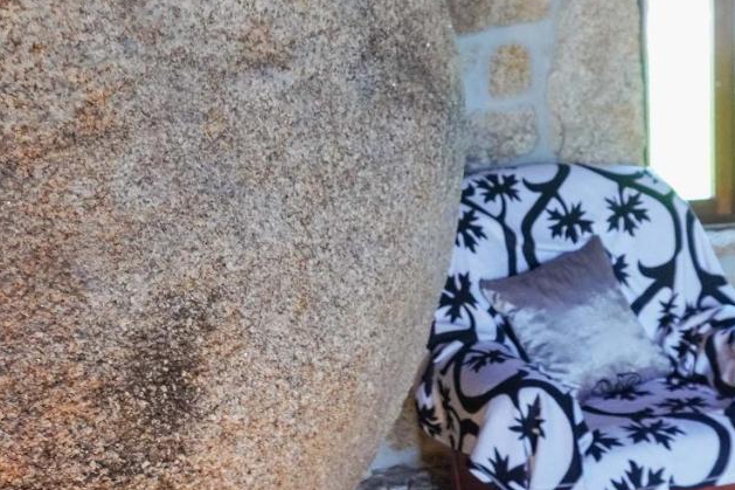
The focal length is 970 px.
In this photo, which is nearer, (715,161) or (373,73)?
(373,73)

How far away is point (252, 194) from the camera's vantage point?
2.74 feet

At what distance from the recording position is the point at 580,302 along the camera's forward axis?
2.29 meters

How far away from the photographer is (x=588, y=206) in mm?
2533

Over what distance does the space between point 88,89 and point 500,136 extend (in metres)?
2.05

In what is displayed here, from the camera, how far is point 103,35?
77 centimetres

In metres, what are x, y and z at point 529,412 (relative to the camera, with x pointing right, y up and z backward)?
(0.32, -0.33, -1.90)

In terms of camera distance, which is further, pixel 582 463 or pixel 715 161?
pixel 715 161

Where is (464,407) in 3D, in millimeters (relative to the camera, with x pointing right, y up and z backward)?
(205, -340, -2038)

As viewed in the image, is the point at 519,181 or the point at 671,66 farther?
the point at 671,66

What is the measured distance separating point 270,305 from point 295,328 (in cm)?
4

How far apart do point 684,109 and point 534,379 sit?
1452 mm

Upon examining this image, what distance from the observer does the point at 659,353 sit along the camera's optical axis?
7.66 ft

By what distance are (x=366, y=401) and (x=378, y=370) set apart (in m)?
0.03

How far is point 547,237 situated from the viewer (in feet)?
8.17

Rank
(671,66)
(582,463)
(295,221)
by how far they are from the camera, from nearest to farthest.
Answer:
(295,221)
(582,463)
(671,66)

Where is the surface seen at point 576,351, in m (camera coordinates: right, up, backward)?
(0.48, -0.25, -2.23)

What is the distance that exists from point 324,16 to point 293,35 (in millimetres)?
48

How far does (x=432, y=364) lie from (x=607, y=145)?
950mm

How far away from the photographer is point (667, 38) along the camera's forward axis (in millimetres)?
2972

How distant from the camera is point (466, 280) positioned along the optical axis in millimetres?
2386

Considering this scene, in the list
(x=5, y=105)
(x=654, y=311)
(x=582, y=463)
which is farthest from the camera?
(x=654, y=311)

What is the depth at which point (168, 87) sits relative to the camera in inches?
31.5
